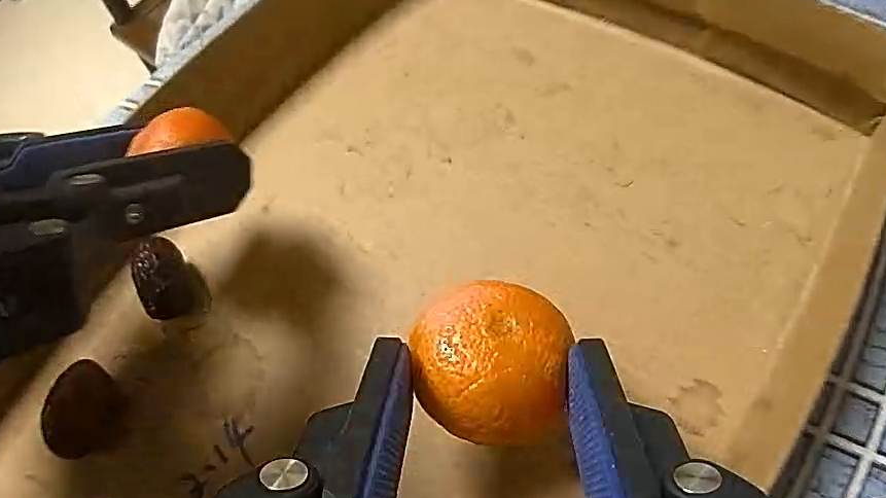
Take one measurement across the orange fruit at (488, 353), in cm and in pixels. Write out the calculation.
Physical span ~ 3.2 cm
Opposite edges: (479, 442), (497, 281)
Span in pixels = sqrt((497 - 479)**2 + (442 - 281)**2) = 162 px
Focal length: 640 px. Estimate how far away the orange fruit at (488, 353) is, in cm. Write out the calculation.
Distance = focal length * physical span / span in pixels = 640 * 3.2 / 162 = 12.6 cm
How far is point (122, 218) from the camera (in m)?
0.116
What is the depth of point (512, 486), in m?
0.137
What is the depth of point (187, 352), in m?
0.169
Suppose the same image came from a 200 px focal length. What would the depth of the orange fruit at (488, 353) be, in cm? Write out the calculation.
Distance = focal length * physical span / span in pixels = 200 * 3.2 / 162 = 4.0 cm
